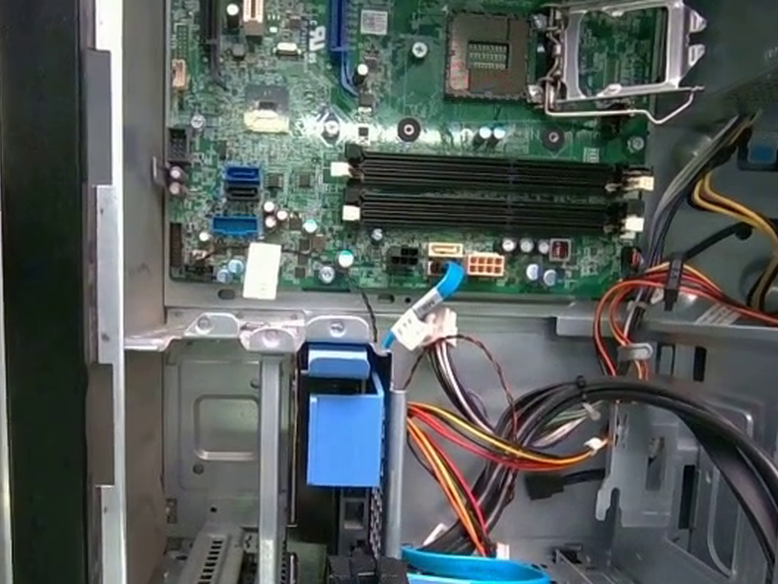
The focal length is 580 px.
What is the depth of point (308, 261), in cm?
29.6
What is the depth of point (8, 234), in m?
0.137
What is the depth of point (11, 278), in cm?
13.8
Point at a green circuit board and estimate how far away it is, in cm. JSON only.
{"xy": [256, 99], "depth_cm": 28.5}
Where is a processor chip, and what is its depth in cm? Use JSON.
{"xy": [491, 44], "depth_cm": 28.9}
